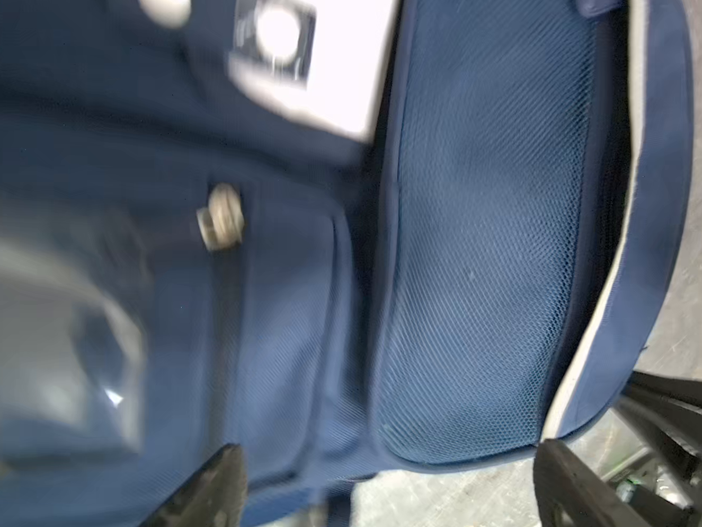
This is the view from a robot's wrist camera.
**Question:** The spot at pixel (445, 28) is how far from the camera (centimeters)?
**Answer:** 14.8

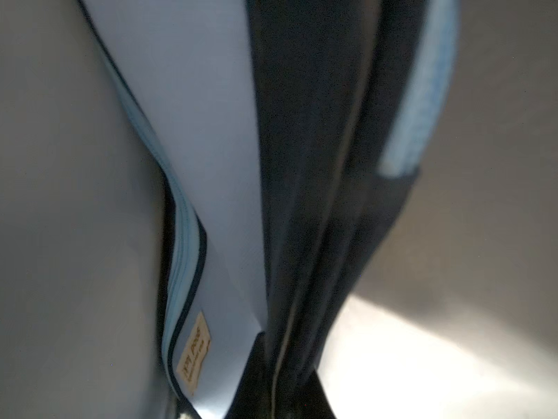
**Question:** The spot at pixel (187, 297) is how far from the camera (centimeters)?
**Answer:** 13.5

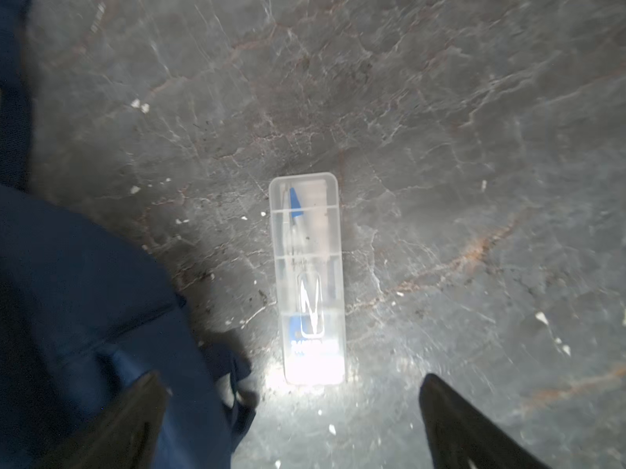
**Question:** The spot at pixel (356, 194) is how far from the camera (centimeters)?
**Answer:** 17.1

